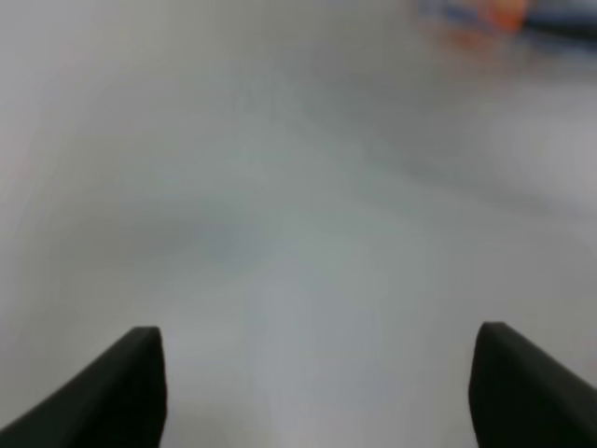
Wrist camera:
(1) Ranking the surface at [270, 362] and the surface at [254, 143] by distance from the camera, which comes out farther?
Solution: the surface at [254, 143]
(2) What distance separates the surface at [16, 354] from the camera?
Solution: 15.0 inches
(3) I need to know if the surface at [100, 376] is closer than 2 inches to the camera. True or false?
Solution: false
